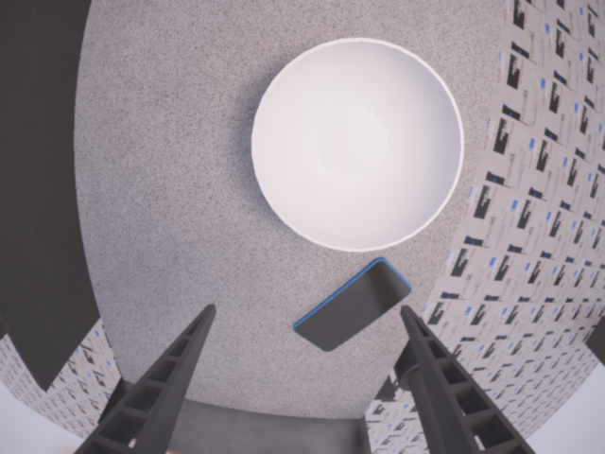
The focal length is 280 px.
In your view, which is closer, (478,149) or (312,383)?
(478,149)

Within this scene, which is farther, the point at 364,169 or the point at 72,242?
the point at 72,242

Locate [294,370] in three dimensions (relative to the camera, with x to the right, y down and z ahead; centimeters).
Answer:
(-1.3, 23.0, 41.0)

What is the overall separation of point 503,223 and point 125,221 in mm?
1490

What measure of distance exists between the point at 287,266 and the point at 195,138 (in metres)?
0.181

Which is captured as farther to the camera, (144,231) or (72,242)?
(72,242)

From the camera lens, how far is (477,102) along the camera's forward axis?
0.257 metres

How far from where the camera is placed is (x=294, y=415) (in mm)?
470

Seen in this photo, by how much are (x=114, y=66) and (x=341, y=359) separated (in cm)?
50.8

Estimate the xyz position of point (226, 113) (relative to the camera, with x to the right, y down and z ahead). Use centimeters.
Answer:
(-7.8, -11.7, 26.6)

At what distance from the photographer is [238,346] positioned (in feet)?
1.276

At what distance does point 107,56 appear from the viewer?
23.0cm

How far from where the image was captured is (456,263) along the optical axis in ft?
4.043

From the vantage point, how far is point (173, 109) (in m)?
0.261

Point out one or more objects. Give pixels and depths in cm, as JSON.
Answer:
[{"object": "phone", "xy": [354, 305], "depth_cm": 34.9}, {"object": "bowl", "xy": [357, 145], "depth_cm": 27.6}]

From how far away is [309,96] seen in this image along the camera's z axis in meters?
0.246

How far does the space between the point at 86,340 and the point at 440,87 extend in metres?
2.298

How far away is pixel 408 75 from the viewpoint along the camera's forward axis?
216mm
